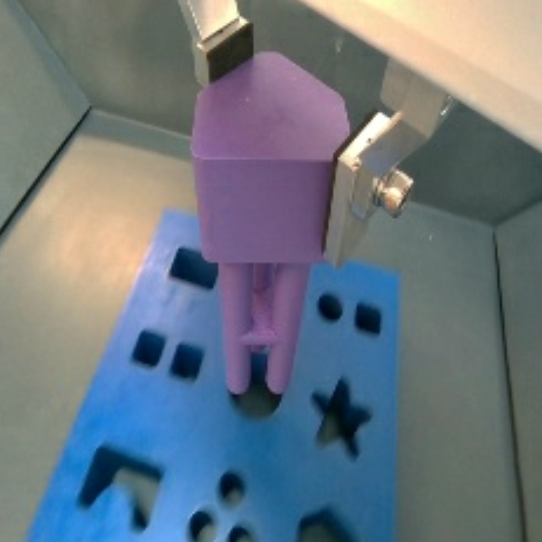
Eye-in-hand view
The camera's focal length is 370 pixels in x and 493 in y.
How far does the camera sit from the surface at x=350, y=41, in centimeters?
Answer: 38.0 centimeters or so.
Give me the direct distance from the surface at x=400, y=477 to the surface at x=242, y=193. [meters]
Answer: approx 0.260 meters
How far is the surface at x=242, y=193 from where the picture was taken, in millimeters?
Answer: 121 millimeters or so.
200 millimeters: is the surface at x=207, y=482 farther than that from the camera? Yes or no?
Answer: yes
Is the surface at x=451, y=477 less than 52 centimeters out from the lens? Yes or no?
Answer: yes
